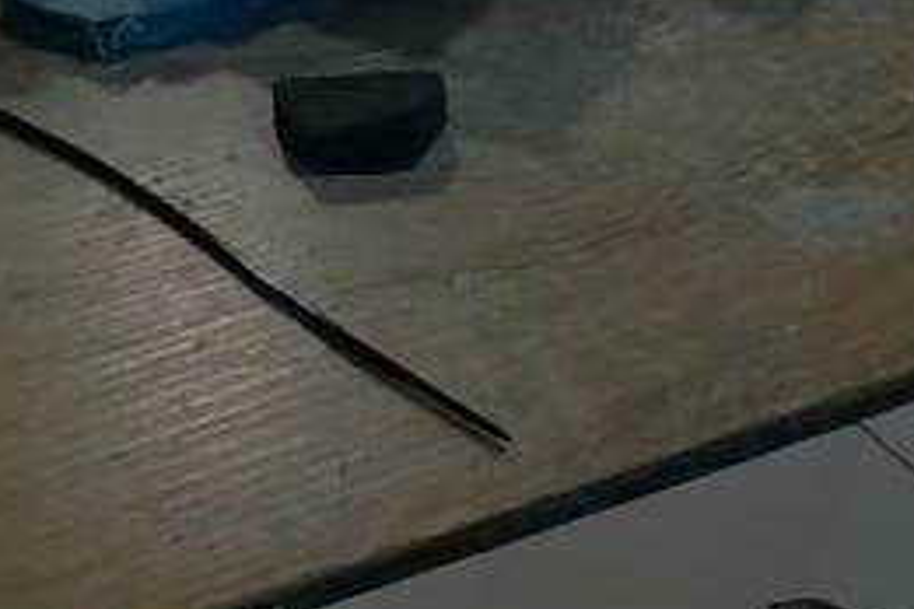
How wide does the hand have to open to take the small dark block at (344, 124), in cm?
2.0 centimeters
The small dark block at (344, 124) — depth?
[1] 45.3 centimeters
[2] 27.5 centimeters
2
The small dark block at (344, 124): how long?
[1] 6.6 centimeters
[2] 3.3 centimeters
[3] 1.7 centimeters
2
